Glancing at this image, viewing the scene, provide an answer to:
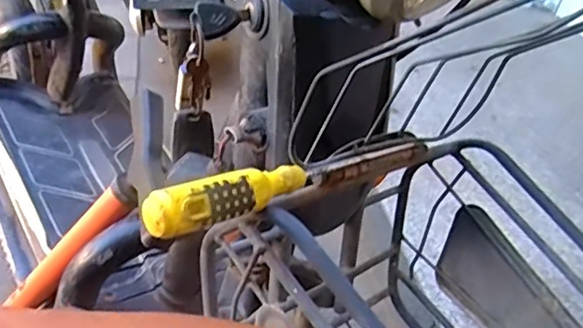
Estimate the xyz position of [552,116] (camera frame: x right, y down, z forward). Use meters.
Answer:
(0.706, -0.129, 1.508)

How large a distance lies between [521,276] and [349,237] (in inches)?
6.15

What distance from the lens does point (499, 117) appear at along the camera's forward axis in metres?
1.404

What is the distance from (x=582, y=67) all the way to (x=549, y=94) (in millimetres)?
313

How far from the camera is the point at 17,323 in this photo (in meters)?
0.201

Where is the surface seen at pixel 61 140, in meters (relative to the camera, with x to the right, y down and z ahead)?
(-0.367, -0.038, 0.892)

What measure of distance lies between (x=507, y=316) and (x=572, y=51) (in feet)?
5.526

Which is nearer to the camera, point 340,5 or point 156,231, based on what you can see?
point 156,231

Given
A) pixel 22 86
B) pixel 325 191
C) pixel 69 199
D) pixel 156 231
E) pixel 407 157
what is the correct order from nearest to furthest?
pixel 156 231
pixel 325 191
pixel 407 157
pixel 69 199
pixel 22 86

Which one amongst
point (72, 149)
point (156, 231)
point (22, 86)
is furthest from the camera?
point (22, 86)

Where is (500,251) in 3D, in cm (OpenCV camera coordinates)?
(19.0, 8.0, 50.7)

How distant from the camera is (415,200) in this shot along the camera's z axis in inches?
44.33

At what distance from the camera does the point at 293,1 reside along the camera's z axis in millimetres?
384

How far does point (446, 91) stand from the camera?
152.5 cm

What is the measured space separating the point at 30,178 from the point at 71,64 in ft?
0.648

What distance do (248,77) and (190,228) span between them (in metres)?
0.230

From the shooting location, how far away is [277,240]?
0.450 metres

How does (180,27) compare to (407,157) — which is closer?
(407,157)

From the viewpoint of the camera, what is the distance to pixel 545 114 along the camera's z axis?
151.0 cm

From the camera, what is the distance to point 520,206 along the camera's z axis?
1.156 m

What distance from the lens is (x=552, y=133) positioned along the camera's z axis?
1.424 metres

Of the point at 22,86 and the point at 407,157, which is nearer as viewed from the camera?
the point at 407,157

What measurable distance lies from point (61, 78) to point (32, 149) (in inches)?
6.13
